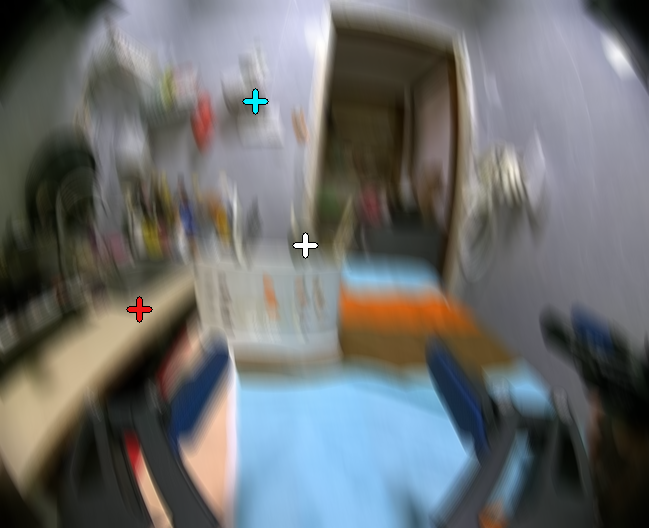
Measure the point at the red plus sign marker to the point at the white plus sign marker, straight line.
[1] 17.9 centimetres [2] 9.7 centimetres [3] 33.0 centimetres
3
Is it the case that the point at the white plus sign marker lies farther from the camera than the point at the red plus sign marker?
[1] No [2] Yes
1
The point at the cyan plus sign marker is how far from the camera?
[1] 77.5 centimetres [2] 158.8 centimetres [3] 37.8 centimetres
1
